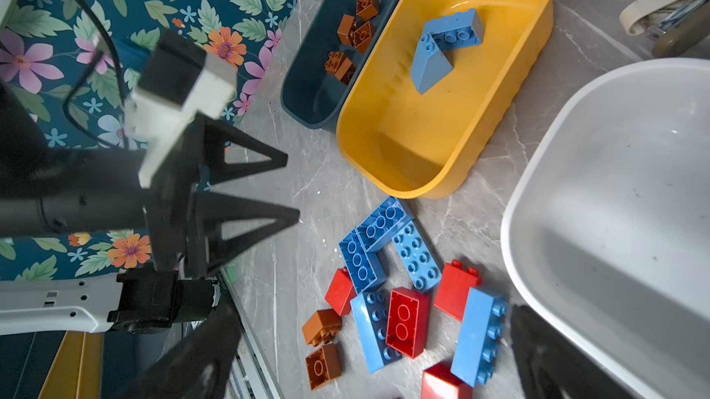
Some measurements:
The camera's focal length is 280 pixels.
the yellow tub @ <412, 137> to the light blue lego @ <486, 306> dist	0.182 m
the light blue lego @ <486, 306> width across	0.033 m
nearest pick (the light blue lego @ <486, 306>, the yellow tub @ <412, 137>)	the light blue lego
